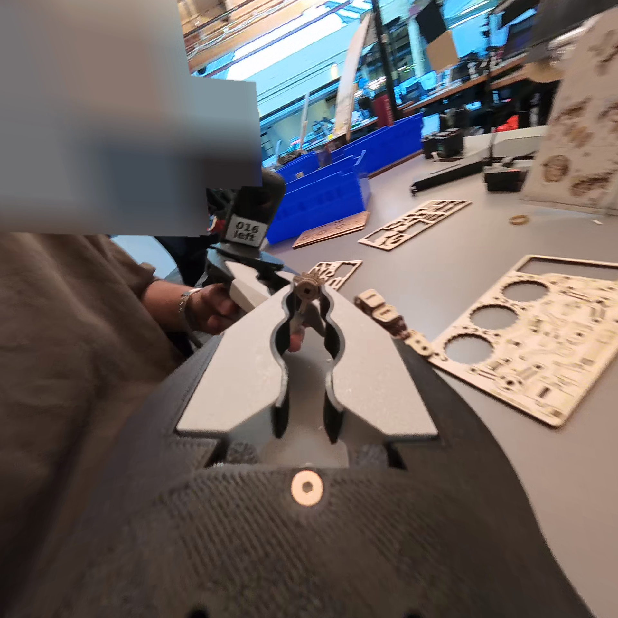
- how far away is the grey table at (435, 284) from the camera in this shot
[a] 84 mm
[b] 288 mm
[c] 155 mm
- [b]
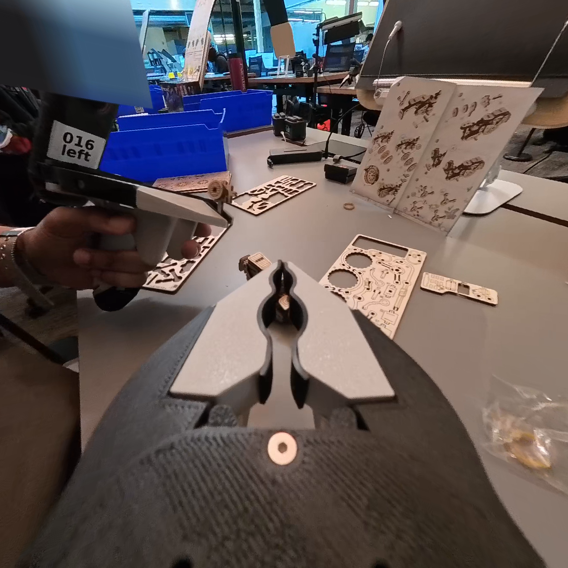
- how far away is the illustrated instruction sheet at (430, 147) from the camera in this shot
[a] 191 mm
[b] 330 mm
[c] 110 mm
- [b]
